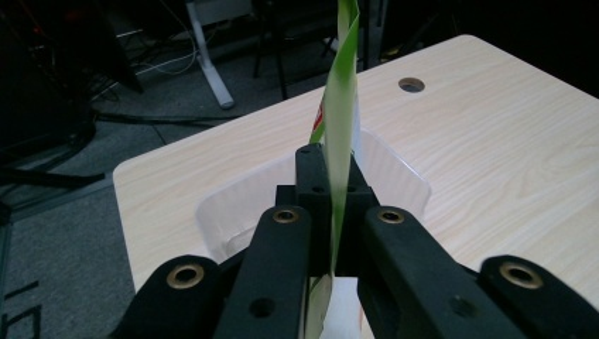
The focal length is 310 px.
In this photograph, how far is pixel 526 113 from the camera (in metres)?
0.529

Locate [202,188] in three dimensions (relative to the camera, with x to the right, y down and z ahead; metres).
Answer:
(-0.143, 0.028, 0.455)

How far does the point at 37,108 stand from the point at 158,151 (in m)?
1.076

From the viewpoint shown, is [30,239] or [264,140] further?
[30,239]

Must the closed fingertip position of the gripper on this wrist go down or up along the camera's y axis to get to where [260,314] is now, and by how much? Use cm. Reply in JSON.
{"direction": "down", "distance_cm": 2.3}

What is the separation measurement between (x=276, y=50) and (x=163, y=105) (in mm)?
698

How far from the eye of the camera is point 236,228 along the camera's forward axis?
15.49 inches

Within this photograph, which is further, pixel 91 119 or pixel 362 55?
pixel 362 55

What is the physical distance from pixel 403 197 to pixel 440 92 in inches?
11.73

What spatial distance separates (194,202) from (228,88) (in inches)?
50.41

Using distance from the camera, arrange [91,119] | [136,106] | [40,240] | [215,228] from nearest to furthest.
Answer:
[215,228], [40,240], [91,119], [136,106]

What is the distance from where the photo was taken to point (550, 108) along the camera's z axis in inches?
21.09

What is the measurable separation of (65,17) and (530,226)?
6.270 ft

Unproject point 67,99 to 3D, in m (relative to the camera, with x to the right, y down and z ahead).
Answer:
(-0.962, -0.291, 1.260)

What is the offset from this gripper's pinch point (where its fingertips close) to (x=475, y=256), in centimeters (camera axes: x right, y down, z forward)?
(20.6, 10.4, 26.2)

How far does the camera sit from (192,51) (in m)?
1.860

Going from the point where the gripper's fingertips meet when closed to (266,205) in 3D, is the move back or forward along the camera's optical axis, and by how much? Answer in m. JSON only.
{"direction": "forward", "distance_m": 0.287}

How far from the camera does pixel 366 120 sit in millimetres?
532

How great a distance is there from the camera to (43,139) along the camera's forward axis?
1.302m

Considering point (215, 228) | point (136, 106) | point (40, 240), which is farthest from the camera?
point (136, 106)

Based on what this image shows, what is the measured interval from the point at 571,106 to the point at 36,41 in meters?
1.956

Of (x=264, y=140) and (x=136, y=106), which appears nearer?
(x=264, y=140)

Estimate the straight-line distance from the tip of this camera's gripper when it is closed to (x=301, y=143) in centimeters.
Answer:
39.7

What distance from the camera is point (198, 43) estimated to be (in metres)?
1.590

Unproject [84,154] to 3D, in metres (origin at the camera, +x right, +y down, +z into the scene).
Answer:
(-0.965, -0.068, 1.364)

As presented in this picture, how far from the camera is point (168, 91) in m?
1.624

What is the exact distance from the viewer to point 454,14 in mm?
1405
